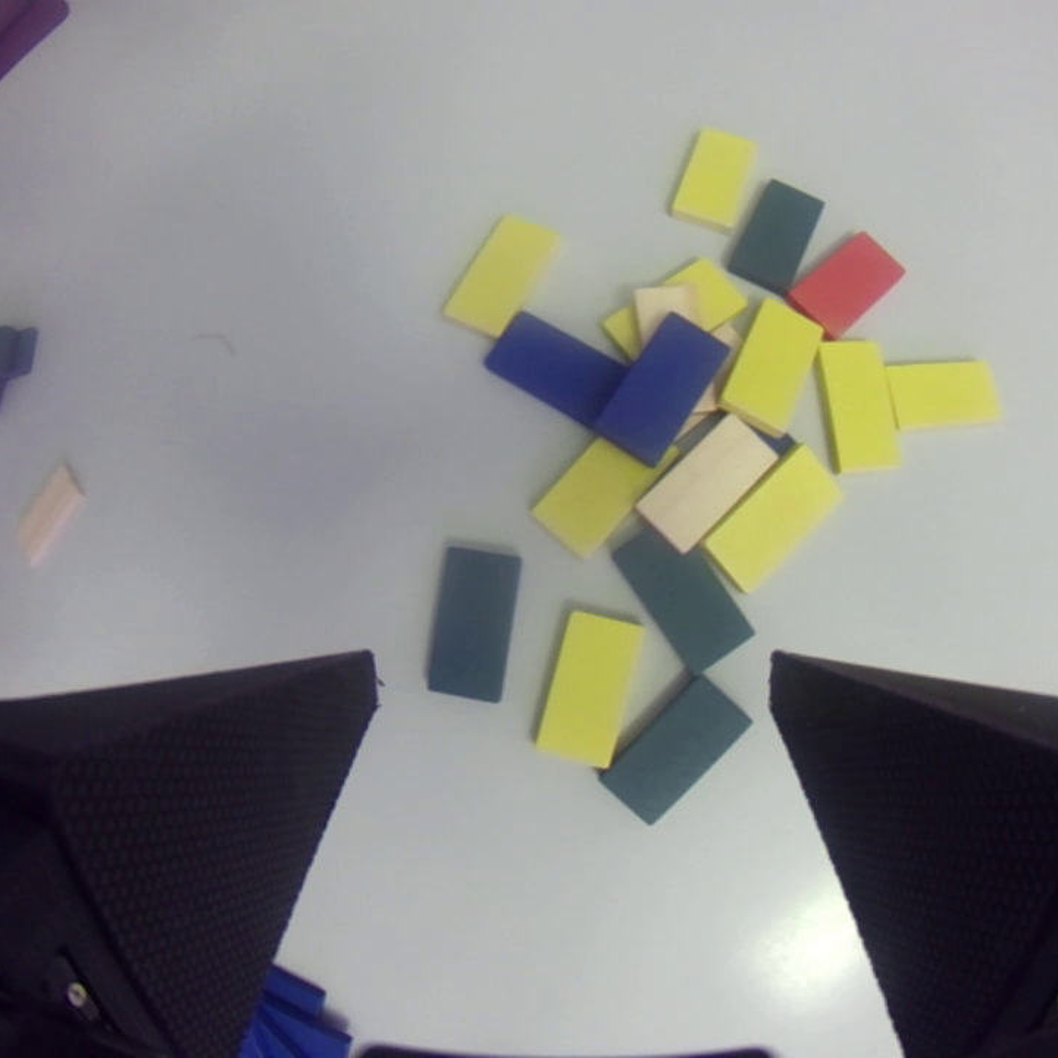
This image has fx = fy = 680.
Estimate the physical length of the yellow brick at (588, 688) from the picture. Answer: 0.042 m
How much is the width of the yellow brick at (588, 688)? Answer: 0.021 m
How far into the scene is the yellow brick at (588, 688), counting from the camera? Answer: 0.181 m
